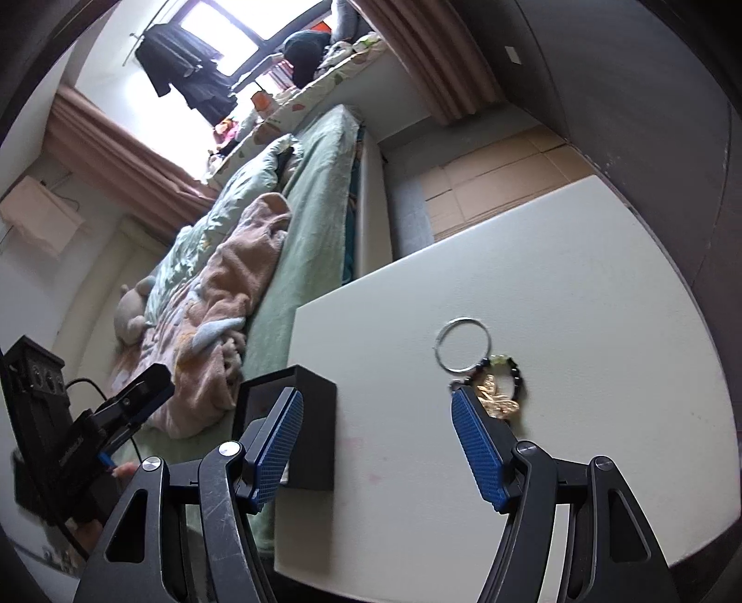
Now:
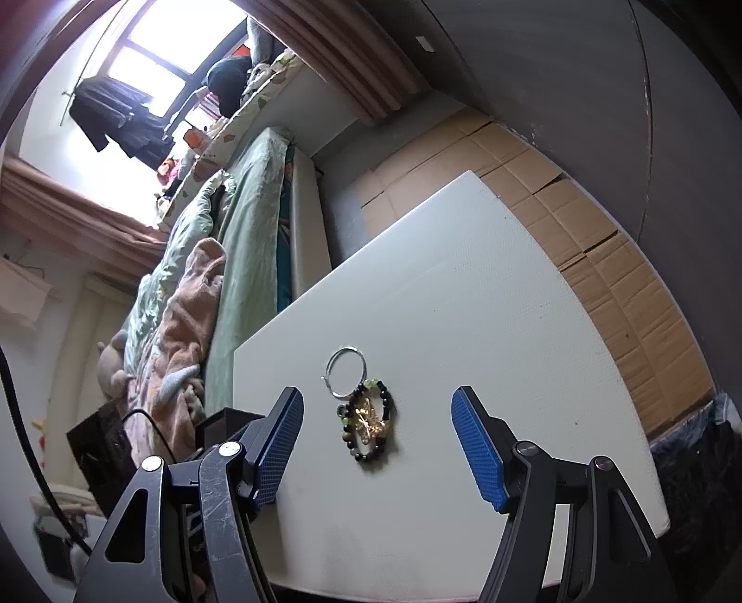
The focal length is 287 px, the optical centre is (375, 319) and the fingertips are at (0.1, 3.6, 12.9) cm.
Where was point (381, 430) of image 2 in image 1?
[512, 411]
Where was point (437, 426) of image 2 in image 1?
[572, 410]
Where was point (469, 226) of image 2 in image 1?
[599, 224]
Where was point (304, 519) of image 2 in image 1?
[373, 513]
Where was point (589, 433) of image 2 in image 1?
[705, 424]
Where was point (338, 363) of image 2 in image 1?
[453, 334]
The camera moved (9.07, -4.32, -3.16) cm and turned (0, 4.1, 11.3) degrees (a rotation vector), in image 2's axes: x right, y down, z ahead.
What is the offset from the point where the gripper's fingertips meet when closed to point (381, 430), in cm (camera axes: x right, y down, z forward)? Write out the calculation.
In image 1: (512, 411)
Lens distortion: too large to triangulate
Depth by eye ≈ 22.0 cm
Right of the camera ≈ 0.5 cm
Down from the camera ≈ 9.0 cm
From the fingertips = (right, down, depth) - fingertips = (0.5, 9.0, 22.0) - (0.1, 3.6, 12.9) = (0.4, 5.4, 9.1) cm
Would the fingertips close on that exact spot? no
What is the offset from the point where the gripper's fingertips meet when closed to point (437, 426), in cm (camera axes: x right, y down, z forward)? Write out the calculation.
In image 1: (572, 410)
Lens distortion: too large to triangulate
Depth by eye ≈ 20.1 cm
Right of the camera ≈ 4.6 cm
Down from the camera ≈ 8.0 cm
From the fingertips = (right, down, depth) - fingertips = (4.6, 8.0, 20.1) - (0.1, 3.6, 12.9) = (4.5, 4.4, 7.2) cm
Would the fingertips close on that exact spot? no
